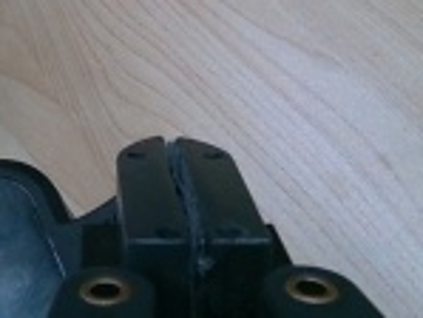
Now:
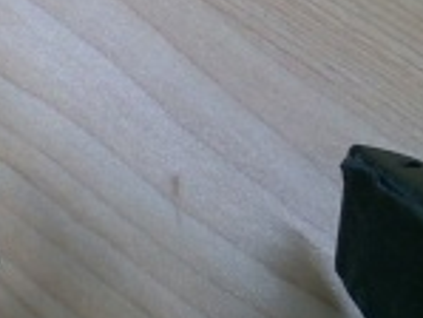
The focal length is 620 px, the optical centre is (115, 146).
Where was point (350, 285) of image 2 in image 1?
on the gripper
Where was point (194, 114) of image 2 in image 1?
out of view
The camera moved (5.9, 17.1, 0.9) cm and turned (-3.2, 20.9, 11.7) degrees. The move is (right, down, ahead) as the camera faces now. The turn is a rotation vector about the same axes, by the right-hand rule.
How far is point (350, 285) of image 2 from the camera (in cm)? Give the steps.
In image 1: it moves with the camera, so can't triangulate
Estimated depth ≈ 10.8 cm
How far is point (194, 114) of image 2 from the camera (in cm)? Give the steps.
In image 1: out of view, so can't triangulate
Estimated depth ≈ 12.7 cm
